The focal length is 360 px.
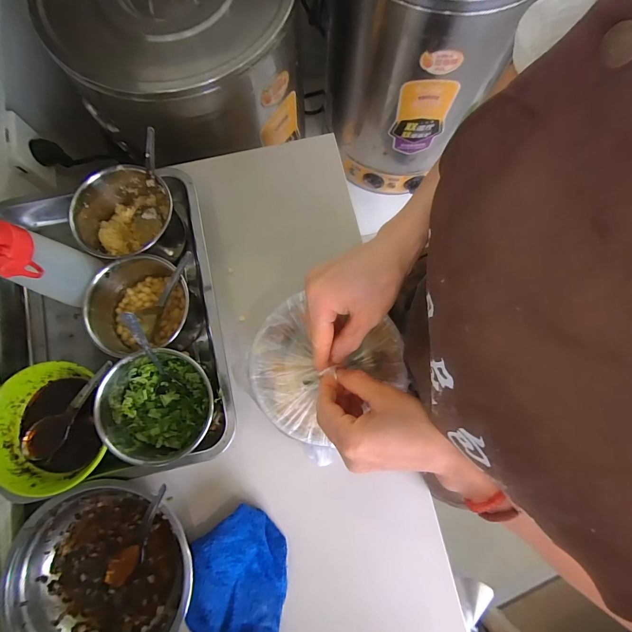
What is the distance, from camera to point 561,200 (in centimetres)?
15.8

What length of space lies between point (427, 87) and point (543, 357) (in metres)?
0.648

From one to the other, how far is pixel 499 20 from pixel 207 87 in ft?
1.462

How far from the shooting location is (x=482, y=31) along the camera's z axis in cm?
56.6

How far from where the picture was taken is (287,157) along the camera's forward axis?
1.785 ft

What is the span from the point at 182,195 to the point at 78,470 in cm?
38.2

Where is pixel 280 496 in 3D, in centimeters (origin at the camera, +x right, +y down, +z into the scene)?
(-4.5, 23.0, 46.6)

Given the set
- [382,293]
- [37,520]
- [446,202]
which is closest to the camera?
[446,202]

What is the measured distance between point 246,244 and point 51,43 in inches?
14.16

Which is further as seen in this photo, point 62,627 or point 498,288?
point 62,627

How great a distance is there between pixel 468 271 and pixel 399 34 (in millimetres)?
566

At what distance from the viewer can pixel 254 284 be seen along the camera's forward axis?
521 mm

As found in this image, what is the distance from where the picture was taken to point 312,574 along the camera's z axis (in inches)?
17.47

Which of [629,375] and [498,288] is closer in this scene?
[629,375]

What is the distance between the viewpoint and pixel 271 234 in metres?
0.539

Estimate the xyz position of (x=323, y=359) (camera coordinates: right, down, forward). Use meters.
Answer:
(0.006, 0.036, 0.299)

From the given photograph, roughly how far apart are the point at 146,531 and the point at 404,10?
2.581 ft

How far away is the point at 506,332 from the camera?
0.177m

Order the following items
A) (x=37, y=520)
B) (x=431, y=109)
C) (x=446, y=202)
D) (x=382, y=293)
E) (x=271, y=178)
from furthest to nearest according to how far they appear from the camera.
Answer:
1. (x=431, y=109)
2. (x=271, y=178)
3. (x=37, y=520)
4. (x=382, y=293)
5. (x=446, y=202)

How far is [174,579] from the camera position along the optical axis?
0.428m

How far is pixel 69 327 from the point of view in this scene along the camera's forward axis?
1.650 feet

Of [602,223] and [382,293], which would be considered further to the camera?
[382,293]

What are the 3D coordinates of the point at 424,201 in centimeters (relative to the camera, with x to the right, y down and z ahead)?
(8.5, -8.9, 28.5)
